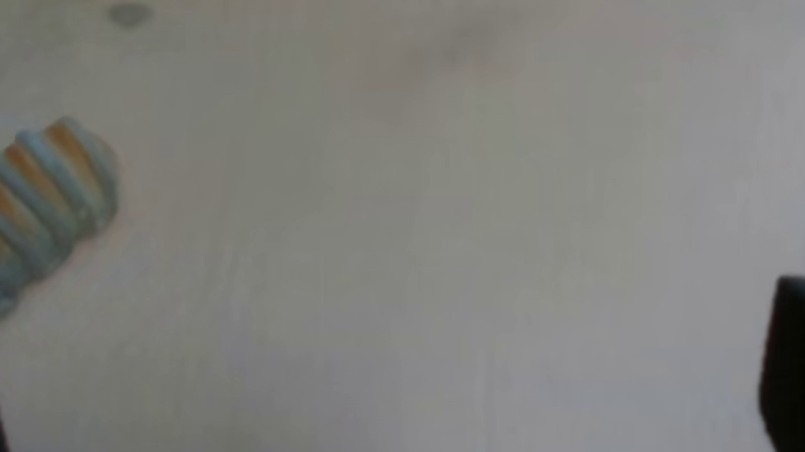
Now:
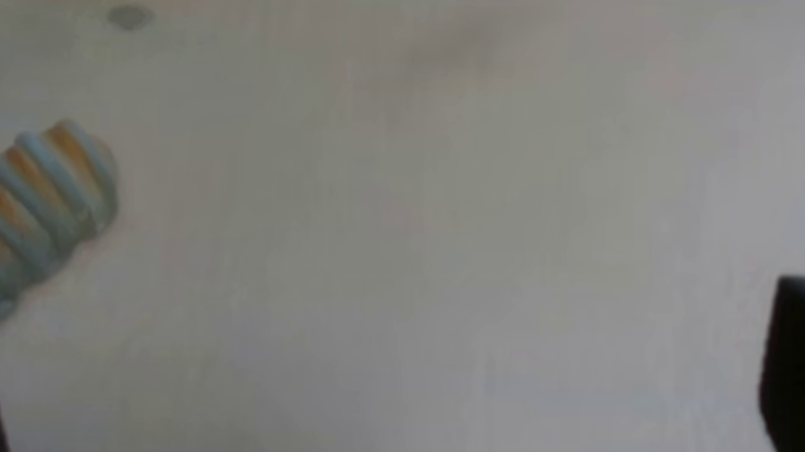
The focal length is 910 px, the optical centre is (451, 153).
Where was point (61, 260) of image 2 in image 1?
[61, 259]
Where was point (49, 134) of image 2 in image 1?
[50, 132]
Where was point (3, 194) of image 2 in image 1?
[3, 191]
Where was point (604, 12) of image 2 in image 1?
[606, 12]
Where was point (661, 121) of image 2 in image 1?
[662, 121]
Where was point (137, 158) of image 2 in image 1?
[137, 156]
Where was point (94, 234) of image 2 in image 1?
[94, 232]
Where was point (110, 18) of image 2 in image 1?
[109, 16]
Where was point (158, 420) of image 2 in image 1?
[158, 419]
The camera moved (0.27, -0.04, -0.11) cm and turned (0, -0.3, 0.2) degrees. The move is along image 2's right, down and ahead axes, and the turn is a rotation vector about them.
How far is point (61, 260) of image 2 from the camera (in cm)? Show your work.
Match in image 1: (61, 259)
Lens distortion: small
Corrected for the turn = (61, 259) rotated by (0, 0.3, -0.2) degrees = (67, 260)
Disparity in x = 67 − 61 = 6 px, too small to triangulate
Depth ≈ 41.9 cm
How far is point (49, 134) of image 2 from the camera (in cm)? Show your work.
Match in image 1: (50, 132)
Lens distortion: small
Corrected for the turn = (50, 132) rotated by (0, 0.3, -0.2) degrees = (56, 133)
Disparity in x = 56 − 49 = 7 px, too small to triangulate
Depth ≈ 42.9 cm
